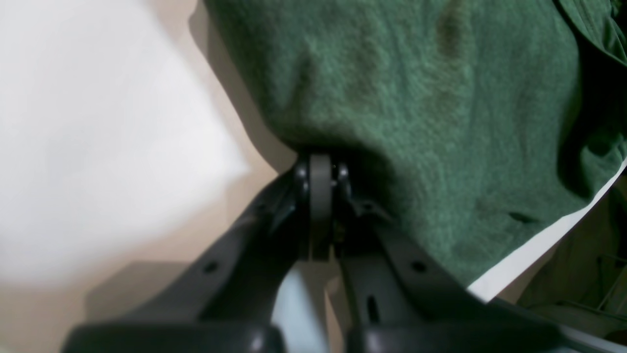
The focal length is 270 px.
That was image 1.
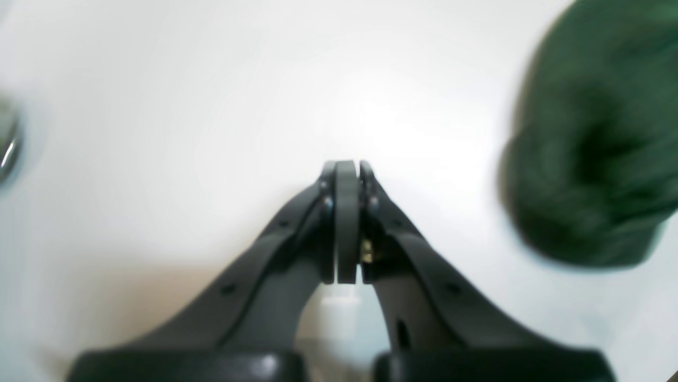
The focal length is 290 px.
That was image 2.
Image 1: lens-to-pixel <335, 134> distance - 4.0 inches
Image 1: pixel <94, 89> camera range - 3.8 inches
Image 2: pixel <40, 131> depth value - 6.2 inches
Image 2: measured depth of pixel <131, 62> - 6.1 inches
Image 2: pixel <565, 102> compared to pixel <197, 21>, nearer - pixel <565, 102>
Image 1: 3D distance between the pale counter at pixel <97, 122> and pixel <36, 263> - 2.1 inches
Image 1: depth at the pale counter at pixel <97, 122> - 3.8 inches
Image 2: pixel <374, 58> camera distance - 5.7 inches
